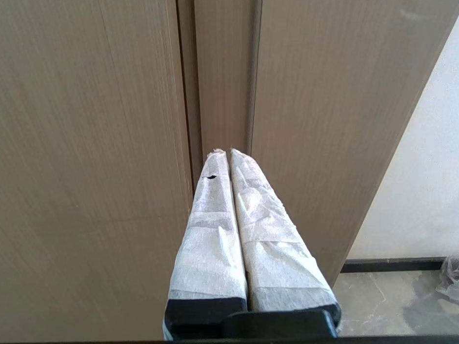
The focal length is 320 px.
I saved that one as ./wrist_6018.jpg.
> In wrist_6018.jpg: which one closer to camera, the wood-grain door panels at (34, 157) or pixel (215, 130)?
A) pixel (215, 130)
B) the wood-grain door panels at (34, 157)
B
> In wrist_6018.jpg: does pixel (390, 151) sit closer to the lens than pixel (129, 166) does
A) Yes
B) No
B
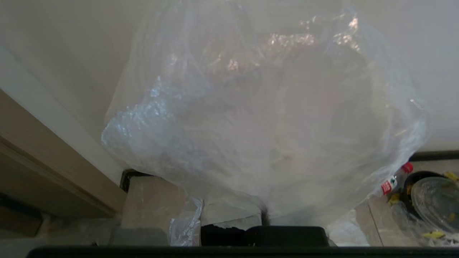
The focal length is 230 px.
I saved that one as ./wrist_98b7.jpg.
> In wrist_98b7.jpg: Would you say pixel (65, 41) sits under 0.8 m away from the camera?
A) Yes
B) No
A
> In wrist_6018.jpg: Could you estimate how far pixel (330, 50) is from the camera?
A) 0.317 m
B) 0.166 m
A
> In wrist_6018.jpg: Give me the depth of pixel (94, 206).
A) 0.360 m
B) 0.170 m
A
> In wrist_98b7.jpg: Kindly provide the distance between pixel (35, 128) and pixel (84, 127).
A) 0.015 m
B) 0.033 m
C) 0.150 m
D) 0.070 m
C
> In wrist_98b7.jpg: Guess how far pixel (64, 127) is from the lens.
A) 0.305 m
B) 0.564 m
B
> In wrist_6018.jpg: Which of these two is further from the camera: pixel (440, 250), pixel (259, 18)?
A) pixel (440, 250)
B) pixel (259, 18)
A
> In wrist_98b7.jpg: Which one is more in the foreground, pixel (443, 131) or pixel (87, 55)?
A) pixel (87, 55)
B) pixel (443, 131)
A
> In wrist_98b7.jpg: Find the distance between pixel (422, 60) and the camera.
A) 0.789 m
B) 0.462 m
B
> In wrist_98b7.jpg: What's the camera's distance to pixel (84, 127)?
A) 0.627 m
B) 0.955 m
A
